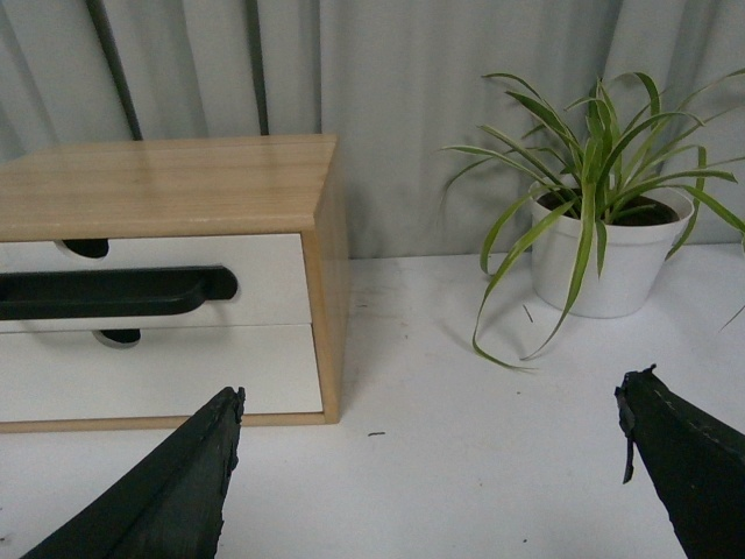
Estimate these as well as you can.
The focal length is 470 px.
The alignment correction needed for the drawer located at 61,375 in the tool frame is 282 millimetres to the left and 200 millimetres down.
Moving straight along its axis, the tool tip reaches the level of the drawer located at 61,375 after 232 millimetres.
